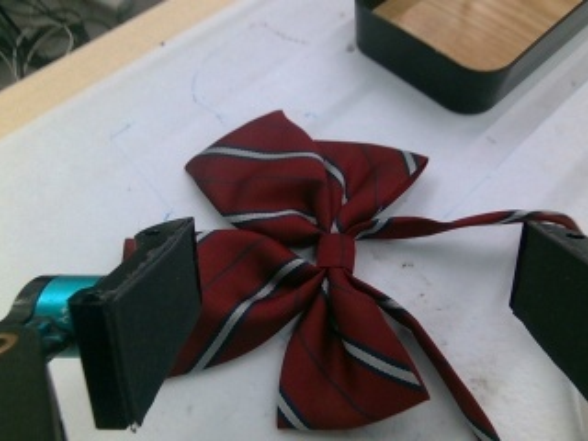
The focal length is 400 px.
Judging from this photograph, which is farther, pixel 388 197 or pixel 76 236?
pixel 76 236

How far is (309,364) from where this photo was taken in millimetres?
150

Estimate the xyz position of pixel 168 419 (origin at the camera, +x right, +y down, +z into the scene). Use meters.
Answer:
(-0.048, 0.076, 0.154)

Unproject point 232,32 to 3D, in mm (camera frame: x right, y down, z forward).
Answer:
(-40, -123, 261)

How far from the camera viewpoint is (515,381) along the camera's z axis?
5.77 inches

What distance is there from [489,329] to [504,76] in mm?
121

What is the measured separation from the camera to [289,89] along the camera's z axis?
0.231 metres

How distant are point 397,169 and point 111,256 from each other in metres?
0.139

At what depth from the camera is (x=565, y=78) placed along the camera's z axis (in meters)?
0.213

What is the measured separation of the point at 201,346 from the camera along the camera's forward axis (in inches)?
6.26

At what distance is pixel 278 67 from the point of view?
9.48 inches

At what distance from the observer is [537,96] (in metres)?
0.209

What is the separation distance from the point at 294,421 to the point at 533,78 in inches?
8.51

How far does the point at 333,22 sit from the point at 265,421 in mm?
232

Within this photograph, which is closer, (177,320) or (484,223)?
(177,320)

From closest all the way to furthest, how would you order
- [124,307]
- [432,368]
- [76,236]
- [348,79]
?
[124,307]
[432,368]
[76,236]
[348,79]

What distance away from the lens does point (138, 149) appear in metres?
0.219

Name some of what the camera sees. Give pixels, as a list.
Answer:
- striped bow tie [322, 283]
